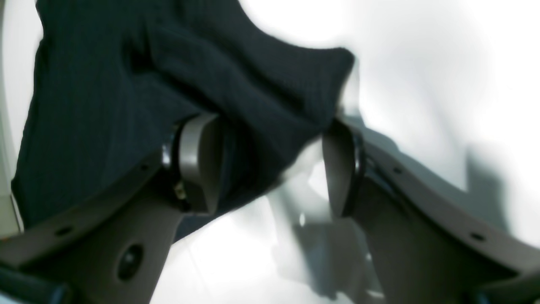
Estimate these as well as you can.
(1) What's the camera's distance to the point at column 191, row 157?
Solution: 0.081 m.
